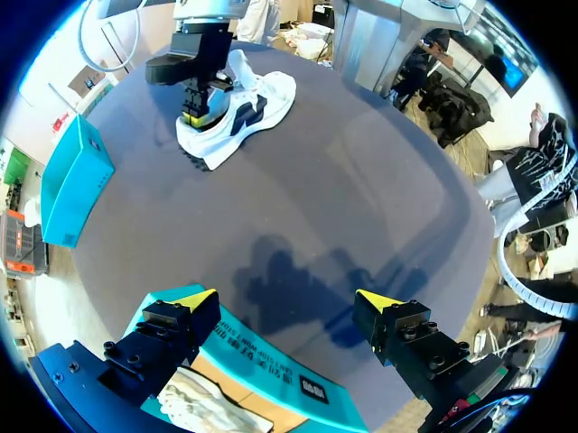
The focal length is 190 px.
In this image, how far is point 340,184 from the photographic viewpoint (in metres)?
0.35

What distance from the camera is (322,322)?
0.29m

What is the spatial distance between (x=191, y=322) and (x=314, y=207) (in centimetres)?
29.0

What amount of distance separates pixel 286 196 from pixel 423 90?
2.37m

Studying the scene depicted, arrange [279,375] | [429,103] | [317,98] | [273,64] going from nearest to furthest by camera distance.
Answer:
[279,375], [317,98], [273,64], [429,103]

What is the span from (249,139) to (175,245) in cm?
26.1

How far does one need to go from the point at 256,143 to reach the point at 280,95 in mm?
123

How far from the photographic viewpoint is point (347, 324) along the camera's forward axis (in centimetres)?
29.4

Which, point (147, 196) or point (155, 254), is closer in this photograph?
point (155, 254)

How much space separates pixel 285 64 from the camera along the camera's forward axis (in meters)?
0.43

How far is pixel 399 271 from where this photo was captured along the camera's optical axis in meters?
0.32

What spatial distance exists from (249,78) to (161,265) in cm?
39.0

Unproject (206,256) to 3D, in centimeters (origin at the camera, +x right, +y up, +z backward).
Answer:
(-14.5, -6.5, -31.6)

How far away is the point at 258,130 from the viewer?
1.216 ft

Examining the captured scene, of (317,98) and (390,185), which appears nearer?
(390,185)

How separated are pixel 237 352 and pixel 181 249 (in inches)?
8.44

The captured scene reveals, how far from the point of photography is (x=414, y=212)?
1.123ft

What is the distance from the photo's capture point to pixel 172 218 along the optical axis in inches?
12.95

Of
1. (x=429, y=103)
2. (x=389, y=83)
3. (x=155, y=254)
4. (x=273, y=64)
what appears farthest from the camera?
(x=429, y=103)

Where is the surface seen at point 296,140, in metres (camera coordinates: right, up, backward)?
(0.019, 0.165, -0.370)

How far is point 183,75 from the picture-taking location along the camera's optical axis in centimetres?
15.4

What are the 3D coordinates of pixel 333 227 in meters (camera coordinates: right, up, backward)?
(0.082, -0.013, -0.332)
